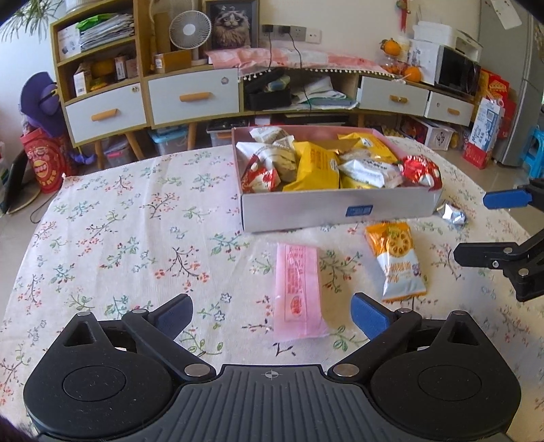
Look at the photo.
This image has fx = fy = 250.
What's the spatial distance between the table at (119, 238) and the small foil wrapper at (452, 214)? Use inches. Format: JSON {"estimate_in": 16.6}
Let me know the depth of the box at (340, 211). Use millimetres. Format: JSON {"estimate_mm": 259}
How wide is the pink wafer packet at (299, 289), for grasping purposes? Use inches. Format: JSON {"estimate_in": 1.3}
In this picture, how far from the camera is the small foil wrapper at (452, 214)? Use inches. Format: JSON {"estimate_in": 11.0}
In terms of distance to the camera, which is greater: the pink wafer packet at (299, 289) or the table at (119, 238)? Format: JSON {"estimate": "table"}
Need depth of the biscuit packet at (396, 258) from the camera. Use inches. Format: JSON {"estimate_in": 7.9}
